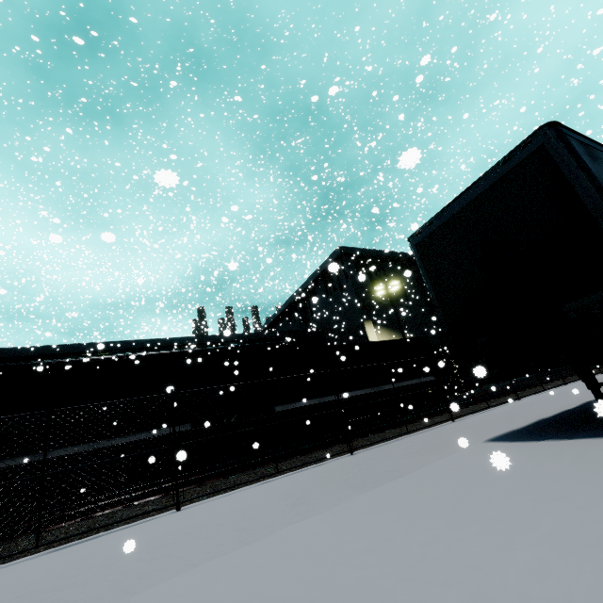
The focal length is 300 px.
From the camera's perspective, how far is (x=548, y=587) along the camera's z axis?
1.33m

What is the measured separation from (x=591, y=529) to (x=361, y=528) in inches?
57.5

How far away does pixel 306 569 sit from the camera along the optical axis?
1.96 metres

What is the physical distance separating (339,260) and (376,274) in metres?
4.31

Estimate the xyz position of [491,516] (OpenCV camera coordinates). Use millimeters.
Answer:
(1323, 1501, 2102)

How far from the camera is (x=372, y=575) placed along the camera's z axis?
5.64ft

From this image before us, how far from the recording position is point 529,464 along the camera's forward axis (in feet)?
10.0

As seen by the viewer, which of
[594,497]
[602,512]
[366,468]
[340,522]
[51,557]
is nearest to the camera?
[602,512]

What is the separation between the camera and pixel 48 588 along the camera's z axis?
3.23 m

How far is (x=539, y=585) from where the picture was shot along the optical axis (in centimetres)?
135

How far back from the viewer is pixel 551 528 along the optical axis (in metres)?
1.80

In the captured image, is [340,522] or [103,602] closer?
[340,522]

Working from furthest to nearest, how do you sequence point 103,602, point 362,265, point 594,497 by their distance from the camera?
point 362,265
point 103,602
point 594,497

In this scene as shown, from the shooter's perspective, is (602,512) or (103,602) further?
(103,602)

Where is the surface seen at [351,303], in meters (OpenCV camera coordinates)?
(4.80, 0.22, 28.72)

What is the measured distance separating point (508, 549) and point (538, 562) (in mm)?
204

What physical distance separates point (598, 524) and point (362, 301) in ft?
88.2

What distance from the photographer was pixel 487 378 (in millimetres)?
4602

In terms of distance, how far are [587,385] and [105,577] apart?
864 centimetres

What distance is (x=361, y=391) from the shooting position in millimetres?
14906

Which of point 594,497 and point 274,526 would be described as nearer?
point 594,497

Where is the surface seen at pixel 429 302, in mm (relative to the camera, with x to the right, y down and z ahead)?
(13934, 154, 32906)

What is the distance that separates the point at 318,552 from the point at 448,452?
6065 mm
